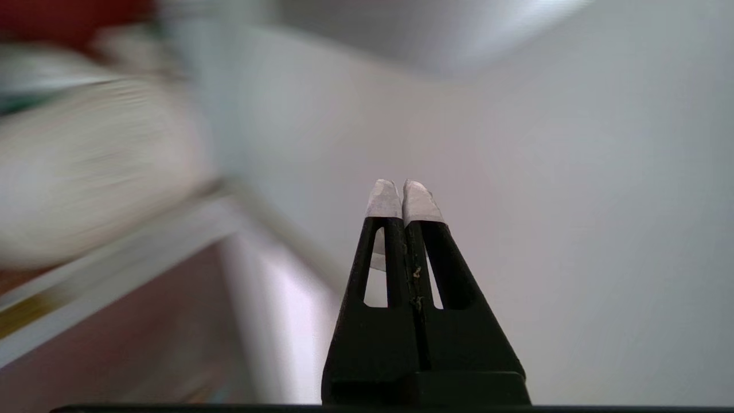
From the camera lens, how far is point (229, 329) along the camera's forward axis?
0.758 meters

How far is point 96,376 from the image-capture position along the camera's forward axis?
54.4 cm

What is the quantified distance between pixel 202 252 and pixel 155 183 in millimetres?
138

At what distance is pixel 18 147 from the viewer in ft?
1.308

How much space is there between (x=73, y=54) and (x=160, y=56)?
9.5 centimetres

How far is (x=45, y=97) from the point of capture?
40.9 centimetres

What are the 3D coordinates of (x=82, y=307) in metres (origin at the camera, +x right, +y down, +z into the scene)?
(-0.375, 0.129, 0.480)

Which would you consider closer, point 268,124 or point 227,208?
point 268,124

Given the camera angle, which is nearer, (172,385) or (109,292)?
(109,292)

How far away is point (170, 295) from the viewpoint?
592mm

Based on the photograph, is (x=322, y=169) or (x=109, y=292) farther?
(x=109, y=292)

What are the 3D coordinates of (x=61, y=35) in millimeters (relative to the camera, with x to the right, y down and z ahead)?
(-401, -227, 477)

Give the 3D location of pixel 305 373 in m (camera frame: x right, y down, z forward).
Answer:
(-0.157, 0.419, 0.940)

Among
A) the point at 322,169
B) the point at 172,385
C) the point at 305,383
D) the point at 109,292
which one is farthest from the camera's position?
the point at 305,383

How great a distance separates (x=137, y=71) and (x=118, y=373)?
458 millimetres

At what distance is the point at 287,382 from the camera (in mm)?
1089

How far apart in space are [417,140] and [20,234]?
46.9cm

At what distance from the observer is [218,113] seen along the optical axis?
1.655 feet

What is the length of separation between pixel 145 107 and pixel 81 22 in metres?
0.148

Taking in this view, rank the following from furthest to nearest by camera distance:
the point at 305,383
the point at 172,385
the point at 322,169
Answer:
the point at 305,383 → the point at 172,385 → the point at 322,169

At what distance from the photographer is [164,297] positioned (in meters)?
0.584

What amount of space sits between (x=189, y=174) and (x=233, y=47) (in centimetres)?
22.4

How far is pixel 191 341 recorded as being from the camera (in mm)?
681
